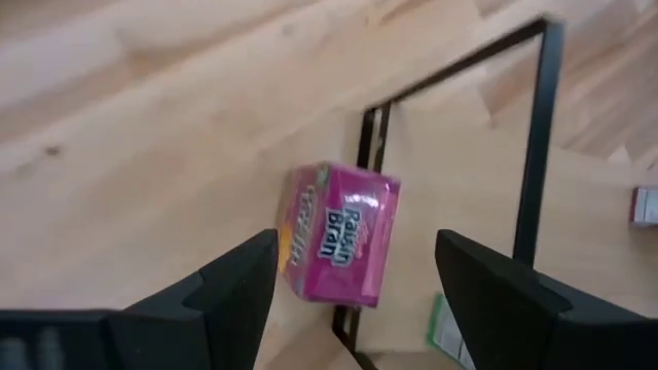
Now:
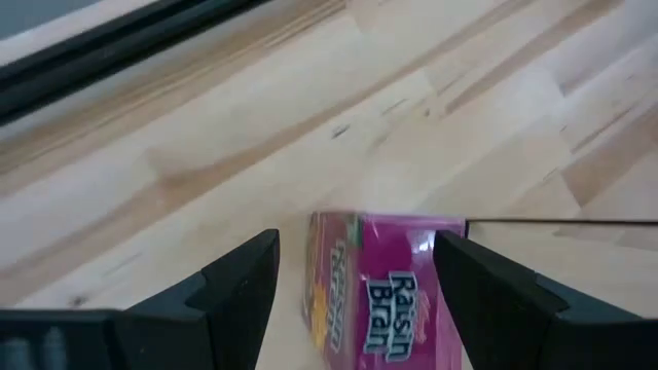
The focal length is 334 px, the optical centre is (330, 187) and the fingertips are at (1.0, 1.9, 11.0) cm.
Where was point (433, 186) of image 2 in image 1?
[368, 84]
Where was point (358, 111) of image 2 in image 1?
[306, 12]
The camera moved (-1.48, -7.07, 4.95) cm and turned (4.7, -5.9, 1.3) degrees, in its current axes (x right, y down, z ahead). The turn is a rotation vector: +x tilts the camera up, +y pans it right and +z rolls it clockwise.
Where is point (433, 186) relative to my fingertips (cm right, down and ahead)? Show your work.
Same point in image 1: (368, 84)
Lens distortion: small
With the camera's turn undone = (368, 84) rotated by (-4.7, 5.9, -1.3) degrees = (400, 111)
Disparity in y = 111 − 186 = -75 px
Pixels from centre = 111 − 187 = -76 px
Depth = (focal length × move down − pixels from centre × move ahead) / disparity = (334 × (-7.07) − (-76) × 4.95) / (-75) = (-2361.38 − (-376.2)) / (-75) = -1985.18 / (-75) = 26.5 cm
Right of the camera = (x − centre x) × depth / focal length = (433 − 330) × 26.5 / 334 = 8.2 cm
Down from the camera = (y − centre y) × depth / focal length = (186 − 187) × 26.5 / 334 = -0.1 cm
From the fingertips = (right, down, depth) − fingertips = (8.2, -0.1, 26.5) − (1.0, 1.9, 11.0) = (7.2, -2.0, 15.5) cm
Would closing now pinch that exact spot? no
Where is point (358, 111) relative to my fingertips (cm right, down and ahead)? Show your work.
Same point in image 1: (306, 12)
Lens distortion: small
With the camera's turn undone = (306, 12) rotated by (-4.7, 5.9, -1.3) degrees = (337, 46)
Disparity in y = 46 − 111 = -65 px
Pixels from centre = 46 − 187 = -141 px
Depth = (focal length × move down − pixels from centre × move ahead) / disparity = (334 × (-7.07) − (-141) × 4.95) / (-65) = (-2361.38 − (-697.95)) / (-65) = -1663.43 / (-65) = 25.6 cm
Right of the camera = (x − centre x) × depth / focal length = (358 − 330) × 25.6 / 334 = 2.1 cm
Down from the camera = (y − centre y) × depth / focal length = (111 − 187) × 25.6 / 334 = -5.8 cm
From the fingertips = (right, down, depth) − fingertips = (2.1, -5.8, 25.6) − (1.0, 1.9, 11.0) = (1.1, -7.7, 14.6) cm
Would closing now pinch that exact spot? no
